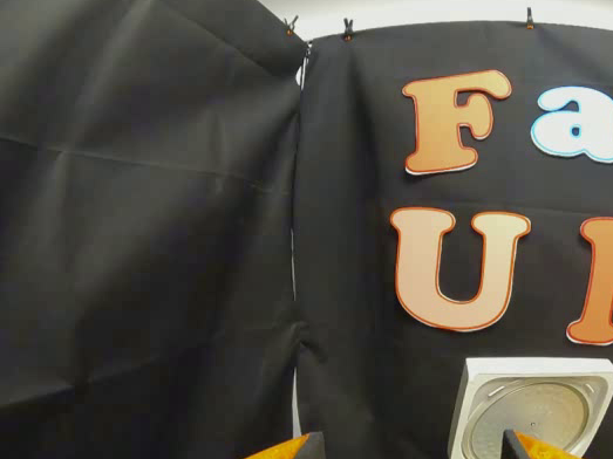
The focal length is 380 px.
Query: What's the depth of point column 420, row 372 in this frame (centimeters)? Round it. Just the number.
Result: 80
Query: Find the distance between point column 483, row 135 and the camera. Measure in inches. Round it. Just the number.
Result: 31
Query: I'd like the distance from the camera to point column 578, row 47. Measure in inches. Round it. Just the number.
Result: 27
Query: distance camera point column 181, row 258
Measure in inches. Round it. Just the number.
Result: 28
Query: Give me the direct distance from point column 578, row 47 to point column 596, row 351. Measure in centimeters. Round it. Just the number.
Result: 88
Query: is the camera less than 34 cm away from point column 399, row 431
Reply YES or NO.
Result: NO.
